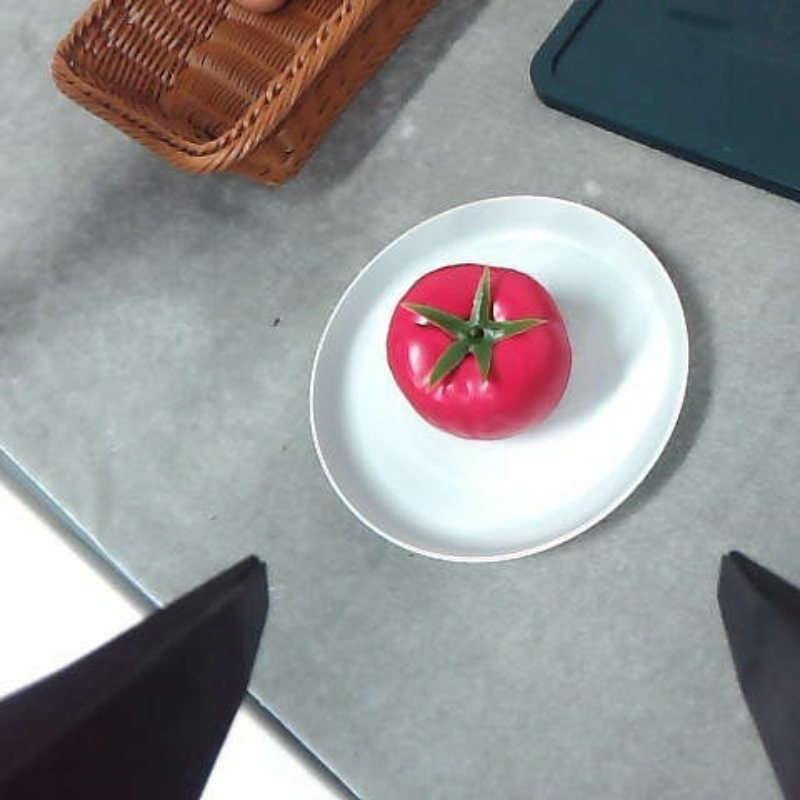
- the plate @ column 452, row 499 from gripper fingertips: 23 cm
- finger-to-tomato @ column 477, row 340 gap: 19 cm
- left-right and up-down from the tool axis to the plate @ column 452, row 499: left by 2 cm, down by 10 cm
